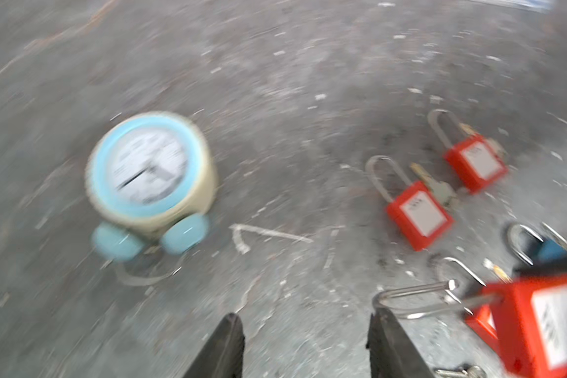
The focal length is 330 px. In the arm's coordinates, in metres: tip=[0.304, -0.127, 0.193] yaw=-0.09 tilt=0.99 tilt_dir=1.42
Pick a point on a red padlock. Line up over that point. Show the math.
Red padlock: pixel (421, 217)
Spot straight below the gripper: (280, 346)
Gap right in the picture ≈ 0.119 m
Gap up in the picture ≈ 0.090 m
Picture right, in the arm's axes = (cos(yaw), sin(yaw)) = (cos(-0.09), sin(-0.09)) = (0.996, -0.090)
Picture up, in the arm's axes = (-sin(yaw), cos(yaw)) = (0.090, 0.996)
Move = gap right * picture right + gap up * picture up = 0.119 * (0.996, -0.090) + 0.090 * (0.090, 0.996) = (0.127, 0.079) m
New position = tip + move = (0.304, -0.127) + (0.127, 0.079) = (0.431, -0.048) m
Length of the move = sqrt(0.127^2 + 0.079^2) = 0.150 m
Lined up already (within 0.02 m)? 0.150 >= 0.02, so no
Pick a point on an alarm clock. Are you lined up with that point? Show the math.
Alarm clock: pixel (151, 178)
Spot straight below the gripper: (280, 346)
Gap right in the picture ≈ -0.101 m
Gap up in the picture ≈ 0.101 m
Picture right, in the arm's axes = (cos(yaw), sin(yaw)) = (cos(-0.09), sin(-0.09)) = (0.996, -0.090)
Picture up, in the arm's axes = (-sin(yaw), cos(yaw)) = (0.090, 0.996)
Move = gap right * picture right + gap up * picture up = -0.101 * (0.996, -0.090) + 0.101 * (0.090, 0.996) = (-0.092, 0.110) m
New position = tip + move = (0.304, -0.127) + (-0.092, 0.110) = (0.212, -0.017) m
Length of the move = sqrt((-0.092)^2 + 0.110^2) = 0.143 m
Lined up (within 0.02 m)? 0.143 >= 0.02, so no
